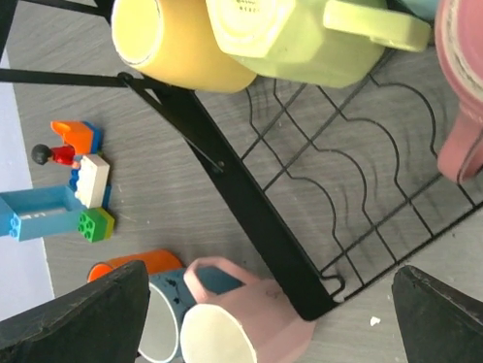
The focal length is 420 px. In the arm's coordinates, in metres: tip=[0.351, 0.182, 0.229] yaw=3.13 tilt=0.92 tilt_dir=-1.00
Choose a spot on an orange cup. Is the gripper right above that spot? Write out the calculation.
Orange cup: at (164, 256)
Where the gripper would land: (434, 213)
Offset right in the picture: about -0.305 m
Offset up in the picture: about -0.073 m
Picture right, in the arm's axes = (cos(yaw), sin(yaw)) = (cos(3.13), sin(3.13)) = (-1.000, 0.012)
Picture up, in the arm's axes = (-sin(yaw), cos(yaw)) = (-0.012, -1.000)
Move = offset right * picture right + offset up * picture up = -0.305 * (-1.000, 0.012) + (-0.073) * (-0.012, -1.000) = (0.306, 0.069) m
Goal = tip + move = (0.351, 0.182) + (0.306, 0.069) = (0.657, 0.251) m
Distance to move = sqrt(0.306^2 + 0.069^2) = 0.314 m
Lined up (within 0.02 m)? 0.314 >= 0.02, so no
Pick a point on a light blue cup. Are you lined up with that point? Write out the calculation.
Light blue cup: at (170, 297)
Where the gripper would land: (434, 213)
Offset right in the picture: about -0.199 m
Offset up in the picture: about -0.080 m
Picture right, in the arm's axes = (cos(yaw), sin(yaw)) = (cos(3.13), sin(3.13)) = (-1.000, 0.012)
Picture up, in the arm's axes = (-sin(yaw), cos(yaw)) = (-0.012, -1.000)
Move = offset right * picture right + offset up * picture up = -0.199 * (-1.000, 0.012) + (-0.080) * (-0.012, -1.000) = (0.200, 0.078) m
Goal = tip + move = (0.351, 0.182) + (0.200, 0.078) = (0.551, 0.260) m
Distance to move = sqrt(0.200^2 + 0.078^2) = 0.215 m
Lined up (within 0.02 m)? 0.215 >= 0.02, so no
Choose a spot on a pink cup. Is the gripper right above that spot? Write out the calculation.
Pink cup: at (244, 331)
Where the gripper would land: (434, 213)
Offset right in the picture: about -0.104 m
Offset up in the picture: about -0.084 m
Picture right, in the arm's axes = (cos(yaw), sin(yaw)) = (cos(3.13), sin(3.13)) = (-1.000, 0.012)
Picture up, in the arm's axes = (-sin(yaw), cos(yaw)) = (-0.012, -1.000)
Move = offset right * picture right + offset up * picture up = -0.104 * (-1.000, 0.012) + (-0.084) * (-0.012, -1.000) = (0.105, 0.083) m
Goal = tip + move = (0.351, 0.182) + (0.105, 0.083) = (0.456, 0.265) m
Distance to move = sqrt(0.105^2 + 0.083^2) = 0.134 m
Lined up (within 0.02 m)? 0.134 >= 0.02, so no
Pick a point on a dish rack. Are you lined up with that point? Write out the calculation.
Dish rack: at (327, 154)
Where the gripper would land: (434, 213)
Offset right in the picture: about -0.088 m
Offset up in the picture: about 0.044 m
Picture right, in the arm's axes = (cos(yaw), sin(yaw)) = (cos(3.13), sin(3.13)) = (-1.000, 0.012)
Picture up, in the arm's axes = (-sin(yaw), cos(yaw)) = (-0.012, -1.000)
Move = offset right * picture right + offset up * picture up = -0.088 * (-1.000, 0.012) + 0.044 * (-0.012, -1.000) = (0.087, -0.045) m
Goal = tip + move = (0.351, 0.182) + (0.087, -0.045) = (0.438, 0.137) m
Distance to move = sqrt(0.087^2 + (-0.045)^2) = 0.098 m
Lined up (within 0.02 m)? 0.098 >= 0.02, so no
